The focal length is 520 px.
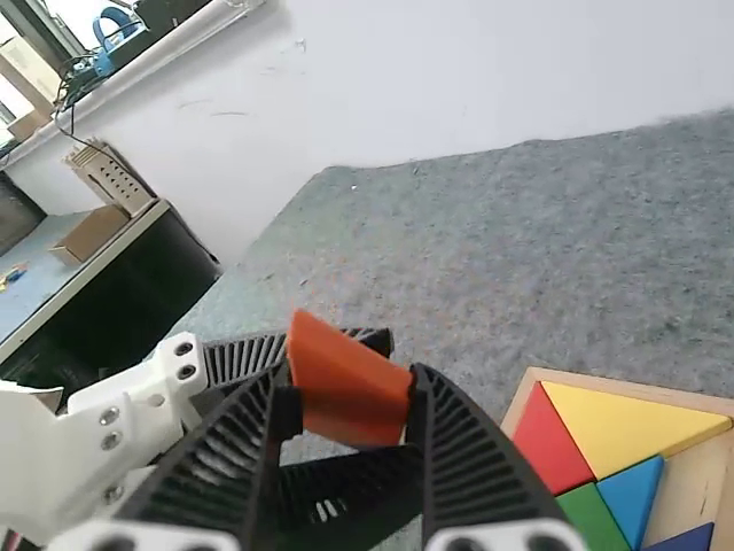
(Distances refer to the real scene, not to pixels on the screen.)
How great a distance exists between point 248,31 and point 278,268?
344 mm

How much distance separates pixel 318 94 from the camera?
2.481 feet

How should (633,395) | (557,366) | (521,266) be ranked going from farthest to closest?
(521,266), (557,366), (633,395)

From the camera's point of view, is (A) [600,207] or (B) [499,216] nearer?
(A) [600,207]

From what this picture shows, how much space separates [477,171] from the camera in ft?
1.926

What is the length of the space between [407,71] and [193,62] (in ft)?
1.352

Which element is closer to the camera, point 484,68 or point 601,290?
point 601,290

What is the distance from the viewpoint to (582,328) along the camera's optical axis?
0.360 metres

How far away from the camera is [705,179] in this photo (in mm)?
402

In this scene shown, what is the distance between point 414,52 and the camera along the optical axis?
0.614m

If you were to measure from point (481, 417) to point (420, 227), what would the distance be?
477 mm

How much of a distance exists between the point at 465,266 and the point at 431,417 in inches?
15.35

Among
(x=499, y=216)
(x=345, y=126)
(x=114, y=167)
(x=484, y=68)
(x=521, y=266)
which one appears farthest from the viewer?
(x=114, y=167)

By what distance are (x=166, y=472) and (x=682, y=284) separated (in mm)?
360

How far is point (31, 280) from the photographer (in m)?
1.546

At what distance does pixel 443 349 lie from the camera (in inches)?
16.59

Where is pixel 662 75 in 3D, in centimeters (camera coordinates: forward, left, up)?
(47.6, -27.4, 17.8)

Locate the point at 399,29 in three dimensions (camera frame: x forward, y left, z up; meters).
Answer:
(0.603, -0.044, 0.278)

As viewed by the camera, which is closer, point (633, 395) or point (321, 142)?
point (633, 395)

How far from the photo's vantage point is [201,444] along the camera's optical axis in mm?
94

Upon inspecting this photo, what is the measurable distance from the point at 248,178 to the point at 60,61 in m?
0.679

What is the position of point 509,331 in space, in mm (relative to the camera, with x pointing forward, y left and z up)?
(396, -113, -46)

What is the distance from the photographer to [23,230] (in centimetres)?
200.9
